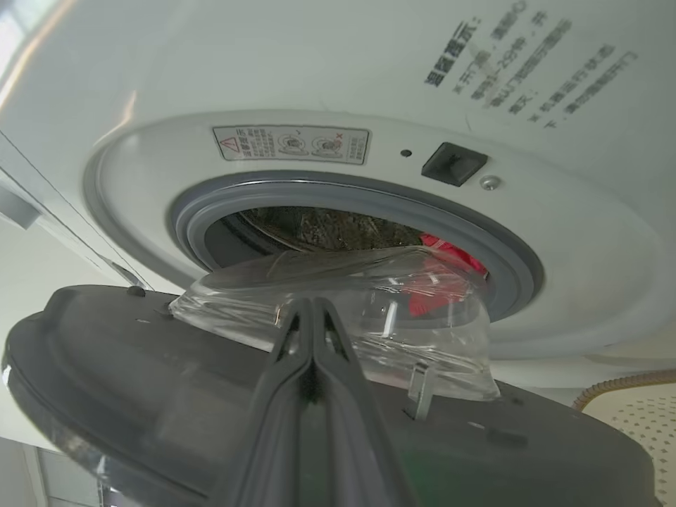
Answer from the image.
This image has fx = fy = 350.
Operator: What distance is the washing machine at (344, 70) from the camera at? Answer in a sentence.
Robot: It's about 0.108 meters away.
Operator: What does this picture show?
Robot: A gripper in front of an open front-loading washing machine with dark and red fabric inside and a clear plastic-like piece at the opening.
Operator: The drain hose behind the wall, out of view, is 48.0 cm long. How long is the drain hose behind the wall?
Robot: 48.0 cm
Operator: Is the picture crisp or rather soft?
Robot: Rather soft and slightly blurry
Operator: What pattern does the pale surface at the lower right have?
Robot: Small dots or holes
Operator: distance between the washing machine at (344, 70) and point (619, 329)? Tell me briefly.
Robot: About 0.319 meters.
